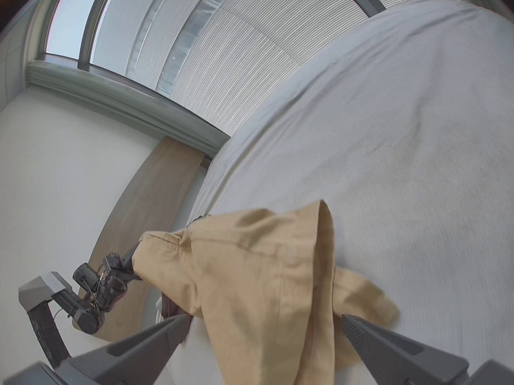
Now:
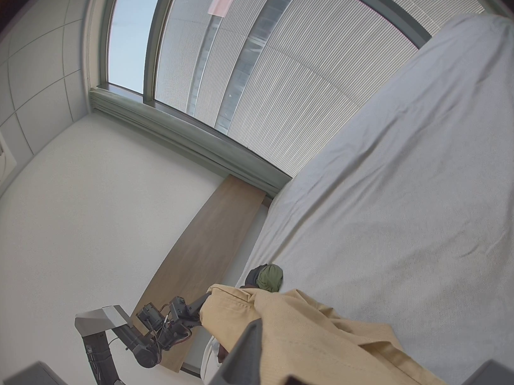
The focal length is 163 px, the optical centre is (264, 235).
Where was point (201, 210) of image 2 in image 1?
[136, 175]
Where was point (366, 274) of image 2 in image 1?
[281, 193]
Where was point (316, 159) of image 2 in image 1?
[253, 116]
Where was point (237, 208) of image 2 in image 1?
[174, 171]
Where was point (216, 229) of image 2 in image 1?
[153, 193]
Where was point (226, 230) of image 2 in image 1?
[164, 194]
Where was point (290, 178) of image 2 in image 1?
[229, 137]
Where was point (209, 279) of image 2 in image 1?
hidden
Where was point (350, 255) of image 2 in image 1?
[269, 183]
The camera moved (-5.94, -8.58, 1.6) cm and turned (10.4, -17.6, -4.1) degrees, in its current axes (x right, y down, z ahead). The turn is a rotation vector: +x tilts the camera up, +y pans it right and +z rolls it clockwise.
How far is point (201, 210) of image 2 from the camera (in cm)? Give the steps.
Same point in image 1: (136, 175)
Lens distortion: too large to triangulate
Estimated depth ≈ 118.9 cm
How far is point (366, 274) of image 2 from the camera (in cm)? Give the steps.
Same point in image 1: (281, 193)
Lens distortion: too large to triangulate
Estimated depth ≈ 25.1 cm
